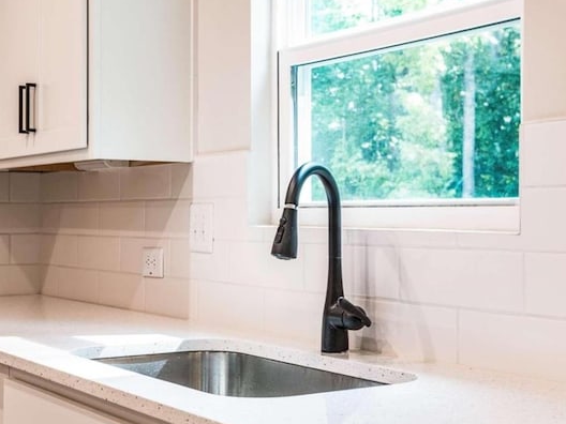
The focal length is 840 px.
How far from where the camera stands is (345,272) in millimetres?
1831

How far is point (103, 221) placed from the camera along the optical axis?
2752mm

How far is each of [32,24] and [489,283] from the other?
156 cm

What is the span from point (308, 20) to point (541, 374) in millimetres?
1122

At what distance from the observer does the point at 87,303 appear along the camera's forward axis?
9.13 feet

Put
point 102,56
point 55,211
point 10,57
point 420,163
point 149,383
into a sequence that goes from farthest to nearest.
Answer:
point 55,211 → point 10,57 → point 102,56 → point 420,163 → point 149,383

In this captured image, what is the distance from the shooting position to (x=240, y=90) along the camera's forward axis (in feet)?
7.16

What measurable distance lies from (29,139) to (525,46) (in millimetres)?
1513

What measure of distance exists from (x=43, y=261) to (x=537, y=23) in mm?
2175

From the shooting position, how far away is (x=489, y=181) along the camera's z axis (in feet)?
5.56

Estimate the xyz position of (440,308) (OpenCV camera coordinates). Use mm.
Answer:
(304, 188, 1633)

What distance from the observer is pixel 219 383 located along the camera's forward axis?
1954 mm

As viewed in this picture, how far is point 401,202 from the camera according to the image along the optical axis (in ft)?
6.12

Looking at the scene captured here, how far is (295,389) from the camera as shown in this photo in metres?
1.75

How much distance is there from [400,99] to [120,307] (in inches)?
47.6

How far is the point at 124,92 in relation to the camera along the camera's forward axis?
2.21 metres

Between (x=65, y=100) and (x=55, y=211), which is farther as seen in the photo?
(x=55, y=211)

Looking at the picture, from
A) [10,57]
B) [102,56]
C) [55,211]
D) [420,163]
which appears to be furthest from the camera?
[55,211]

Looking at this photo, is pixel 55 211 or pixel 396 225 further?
pixel 55 211

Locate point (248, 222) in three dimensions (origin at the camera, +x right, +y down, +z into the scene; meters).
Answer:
(-0.09, 0.03, 2.13)

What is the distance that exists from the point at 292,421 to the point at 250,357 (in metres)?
0.74

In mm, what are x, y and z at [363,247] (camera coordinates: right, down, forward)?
(172, 76, 1793)

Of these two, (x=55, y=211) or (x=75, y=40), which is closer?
(x=75, y=40)
